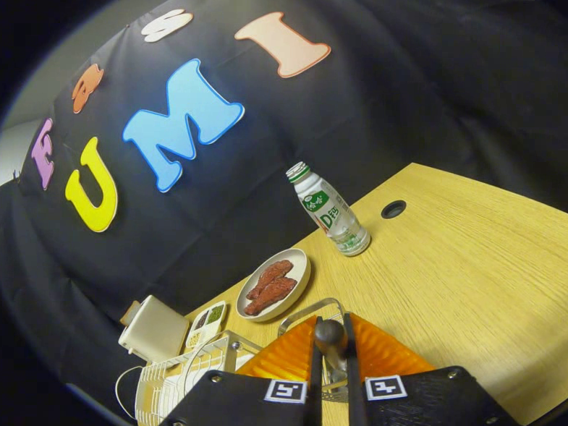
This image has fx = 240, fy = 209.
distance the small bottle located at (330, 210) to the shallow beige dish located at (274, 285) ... 212 mm
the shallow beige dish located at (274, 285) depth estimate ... 456 mm
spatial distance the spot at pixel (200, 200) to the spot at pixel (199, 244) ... 150 mm
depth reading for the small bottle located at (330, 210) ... 370 mm
